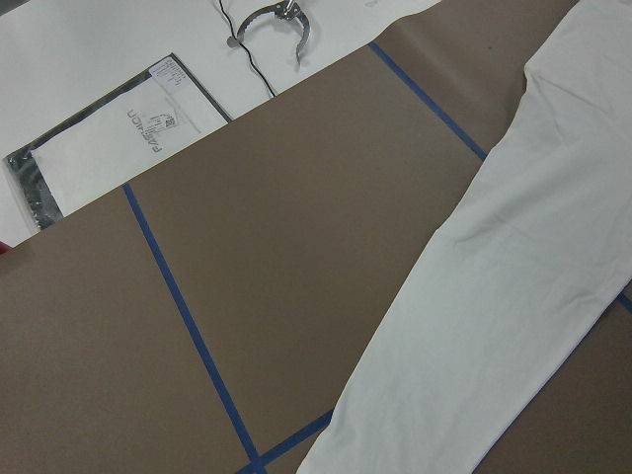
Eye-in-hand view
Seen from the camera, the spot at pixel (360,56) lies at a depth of 65.9 centimetres.
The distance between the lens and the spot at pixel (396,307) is 50.3 centimetres.
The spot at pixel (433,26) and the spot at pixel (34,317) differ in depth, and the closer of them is the spot at pixel (34,317).
